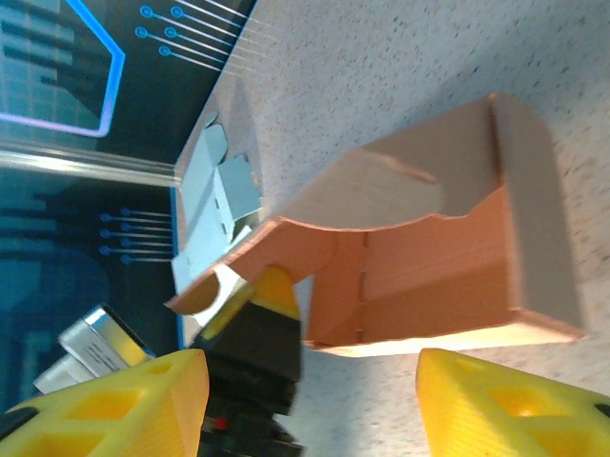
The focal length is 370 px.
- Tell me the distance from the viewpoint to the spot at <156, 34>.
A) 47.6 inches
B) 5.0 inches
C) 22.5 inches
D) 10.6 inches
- C) 22.5 inches
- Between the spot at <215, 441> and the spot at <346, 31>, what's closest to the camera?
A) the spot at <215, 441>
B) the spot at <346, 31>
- A) the spot at <215, 441>
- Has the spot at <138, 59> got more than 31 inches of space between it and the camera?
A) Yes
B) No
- B) No
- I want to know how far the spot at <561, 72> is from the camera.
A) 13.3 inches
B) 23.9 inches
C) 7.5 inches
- C) 7.5 inches
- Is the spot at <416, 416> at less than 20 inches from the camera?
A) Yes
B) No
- A) Yes
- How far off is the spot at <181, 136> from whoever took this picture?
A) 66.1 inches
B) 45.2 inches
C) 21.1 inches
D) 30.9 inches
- D) 30.9 inches
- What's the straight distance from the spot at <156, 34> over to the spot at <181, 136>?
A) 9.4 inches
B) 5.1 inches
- A) 9.4 inches
